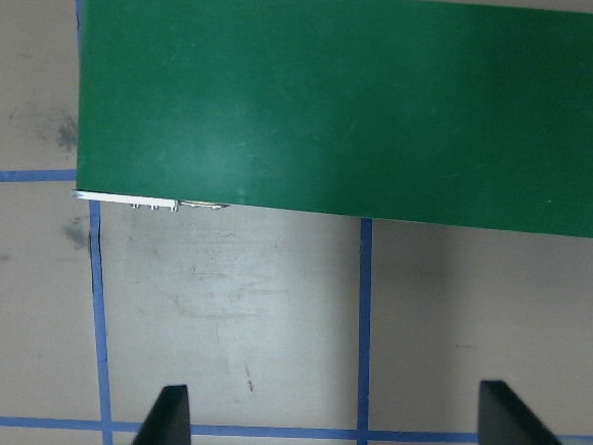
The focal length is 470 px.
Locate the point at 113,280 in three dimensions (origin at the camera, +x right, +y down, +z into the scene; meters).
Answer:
(-0.167, 0.053, 0.431)

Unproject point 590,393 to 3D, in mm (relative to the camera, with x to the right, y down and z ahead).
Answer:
(259, 150, 415)

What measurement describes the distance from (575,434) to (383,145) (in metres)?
0.32

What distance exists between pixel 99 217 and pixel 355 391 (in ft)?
0.92

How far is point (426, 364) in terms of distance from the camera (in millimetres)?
422

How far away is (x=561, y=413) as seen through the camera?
0.42 metres

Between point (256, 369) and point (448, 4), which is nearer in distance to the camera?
point (448, 4)

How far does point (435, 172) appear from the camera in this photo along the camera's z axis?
0.33m

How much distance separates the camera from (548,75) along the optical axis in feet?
1.06

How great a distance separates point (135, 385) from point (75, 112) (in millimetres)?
255

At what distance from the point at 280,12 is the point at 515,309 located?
0.31m

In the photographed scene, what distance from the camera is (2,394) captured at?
452mm

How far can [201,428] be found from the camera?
0.44 metres

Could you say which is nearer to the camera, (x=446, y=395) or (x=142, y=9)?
(x=142, y=9)

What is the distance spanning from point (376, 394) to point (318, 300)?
102mm

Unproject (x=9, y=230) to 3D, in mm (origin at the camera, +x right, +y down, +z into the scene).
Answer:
(-262, 8, 431)

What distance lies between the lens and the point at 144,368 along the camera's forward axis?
44.0cm

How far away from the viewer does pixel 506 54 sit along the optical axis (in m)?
0.32

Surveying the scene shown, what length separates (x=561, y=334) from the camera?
1.347 feet

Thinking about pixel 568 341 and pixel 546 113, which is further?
pixel 568 341

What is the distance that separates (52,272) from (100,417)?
0.15 metres
